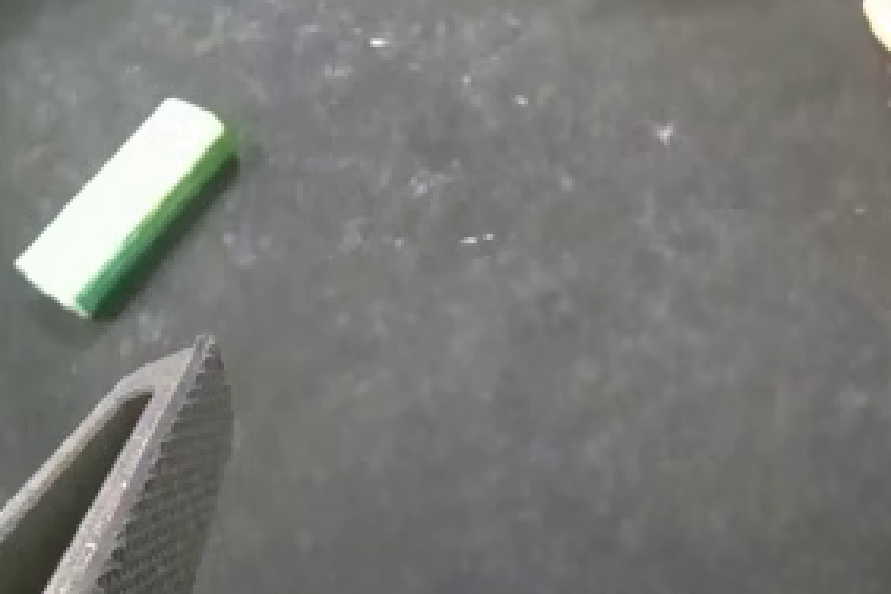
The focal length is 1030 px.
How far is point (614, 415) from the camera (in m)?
0.299
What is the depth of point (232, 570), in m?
0.298
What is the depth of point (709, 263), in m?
0.315
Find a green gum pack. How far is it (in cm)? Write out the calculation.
Location: (127, 210)
Edges: (50, 297), (215, 114)
Span in the image = sqrt((215 - 50)^2 + (297 - 114)^2) = 246 px
Physical span ≈ 8.4 cm
Distance from the camera = focal length * physical span / span in the image = 1030 * 8.4 / 246 = 35.2 cm
